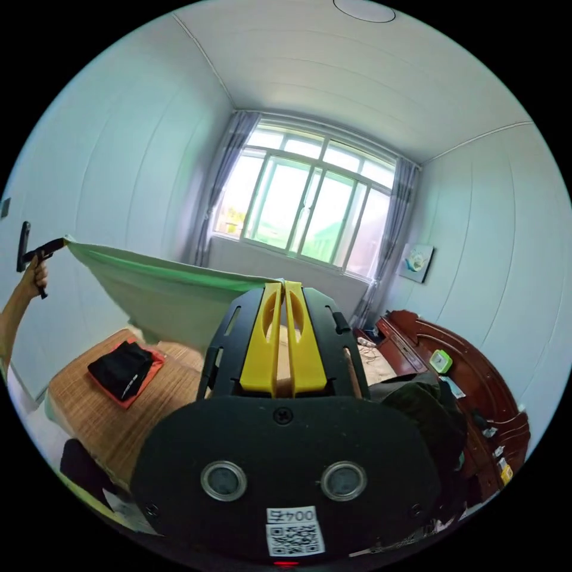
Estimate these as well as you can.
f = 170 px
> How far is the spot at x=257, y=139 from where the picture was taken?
The depth is 197 cm.
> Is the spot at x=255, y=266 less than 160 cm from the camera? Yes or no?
no
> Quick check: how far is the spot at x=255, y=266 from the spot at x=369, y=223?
Just about 182 cm.
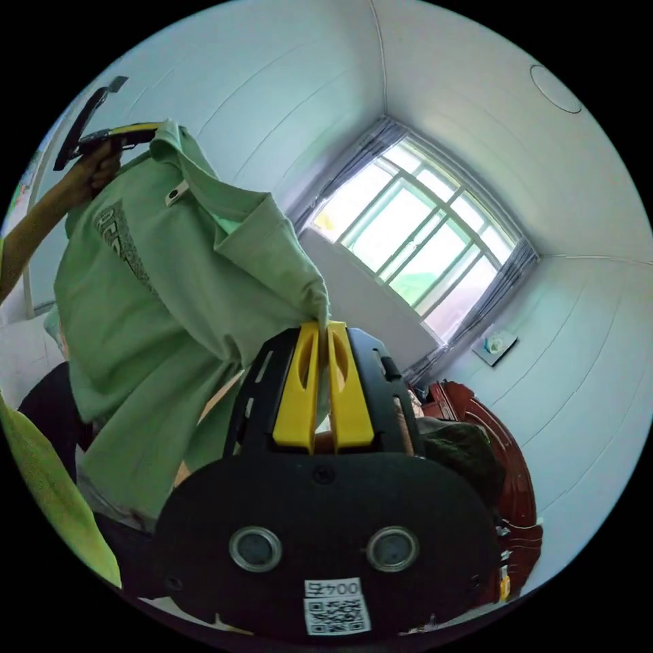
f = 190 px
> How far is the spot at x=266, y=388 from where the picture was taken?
The depth is 8 cm.
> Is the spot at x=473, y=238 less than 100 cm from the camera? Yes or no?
no
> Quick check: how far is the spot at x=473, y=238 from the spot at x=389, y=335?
Just about 186 cm.
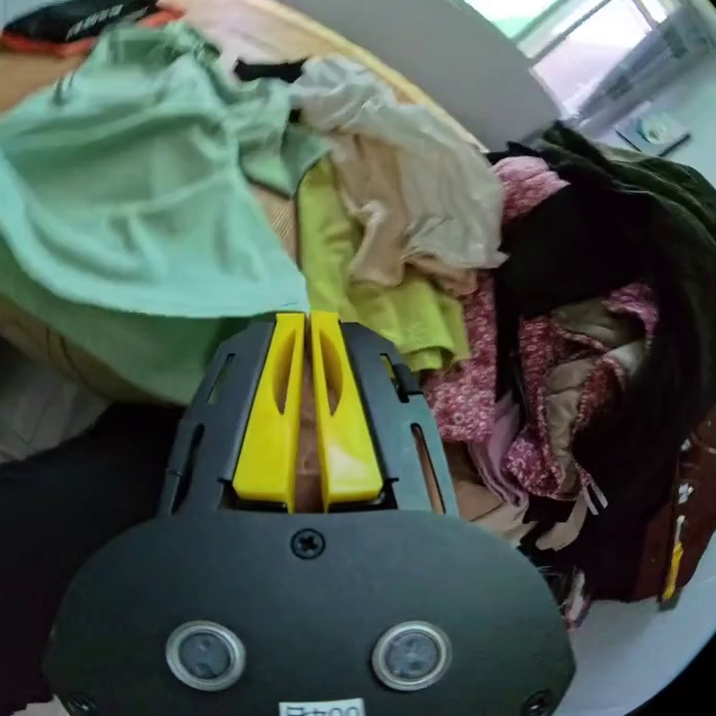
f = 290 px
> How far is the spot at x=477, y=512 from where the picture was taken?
The depth is 48 cm.
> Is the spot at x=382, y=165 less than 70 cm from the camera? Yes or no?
yes
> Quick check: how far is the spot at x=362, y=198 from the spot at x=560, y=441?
Just about 47 cm.
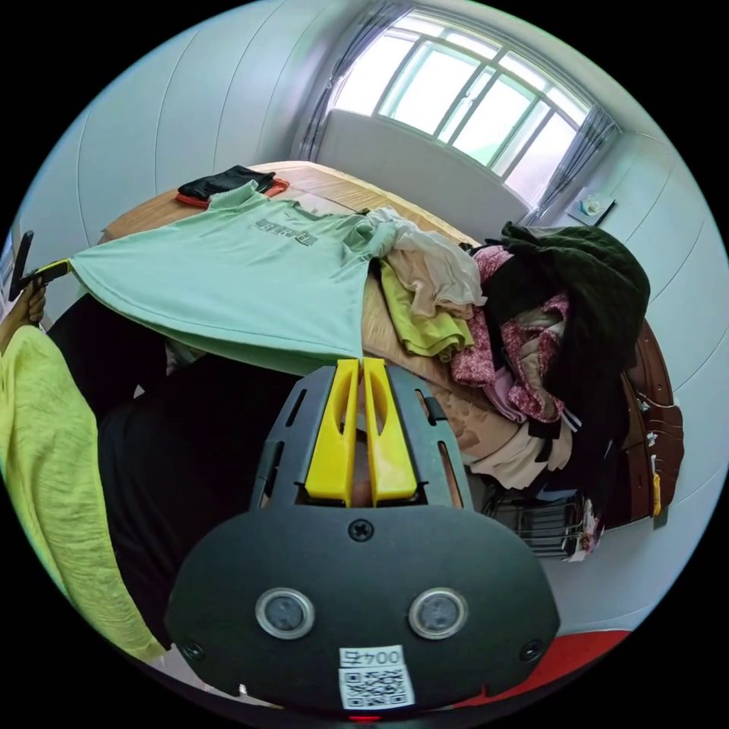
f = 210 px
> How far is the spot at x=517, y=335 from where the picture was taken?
The depth is 54 cm.
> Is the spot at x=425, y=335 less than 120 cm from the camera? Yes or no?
yes
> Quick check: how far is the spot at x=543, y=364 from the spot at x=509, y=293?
Just about 23 cm.
